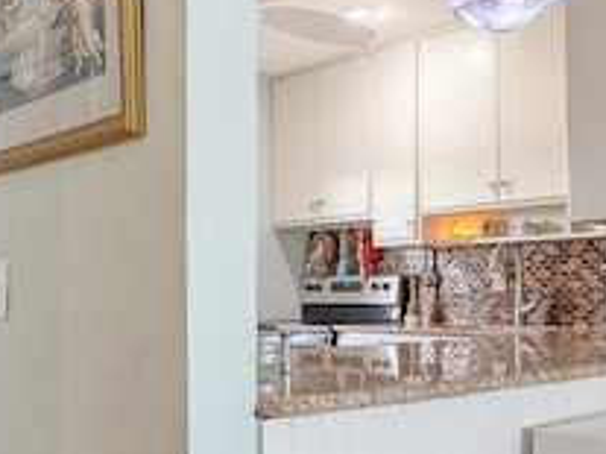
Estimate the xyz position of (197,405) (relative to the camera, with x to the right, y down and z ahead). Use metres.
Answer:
(-0.15, 0.24, 1.13)

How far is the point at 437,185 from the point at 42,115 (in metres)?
2.91

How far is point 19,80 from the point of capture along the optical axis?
5.04ft

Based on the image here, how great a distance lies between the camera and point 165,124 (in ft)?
3.94

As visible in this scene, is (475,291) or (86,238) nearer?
(86,238)

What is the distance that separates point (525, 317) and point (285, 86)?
6.29ft

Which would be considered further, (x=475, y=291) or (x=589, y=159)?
(x=475, y=291)

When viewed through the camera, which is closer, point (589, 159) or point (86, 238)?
point (86, 238)

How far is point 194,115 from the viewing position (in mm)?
1173

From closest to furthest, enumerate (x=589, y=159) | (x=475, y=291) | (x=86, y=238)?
1. (x=86, y=238)
2. (x=589, y=159)
3. (x=475, y=291)

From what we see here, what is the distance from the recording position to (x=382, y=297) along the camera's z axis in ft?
14.8

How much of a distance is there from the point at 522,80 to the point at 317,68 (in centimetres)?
132

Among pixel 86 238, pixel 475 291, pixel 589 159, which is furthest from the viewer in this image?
pixel 475 291

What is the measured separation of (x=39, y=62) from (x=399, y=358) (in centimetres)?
99

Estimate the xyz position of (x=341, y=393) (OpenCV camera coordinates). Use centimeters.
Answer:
(6, 26, 129)

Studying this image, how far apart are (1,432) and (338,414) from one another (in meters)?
0.67

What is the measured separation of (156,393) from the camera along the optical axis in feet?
3.85

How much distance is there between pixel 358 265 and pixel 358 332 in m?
0.53

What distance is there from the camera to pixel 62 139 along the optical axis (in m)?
1.39

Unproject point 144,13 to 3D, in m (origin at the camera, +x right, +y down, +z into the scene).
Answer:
(-0.24, -0.31, 1.26)

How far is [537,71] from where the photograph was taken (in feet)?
12.4

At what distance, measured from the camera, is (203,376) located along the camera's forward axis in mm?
1137

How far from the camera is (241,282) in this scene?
1.20 meters
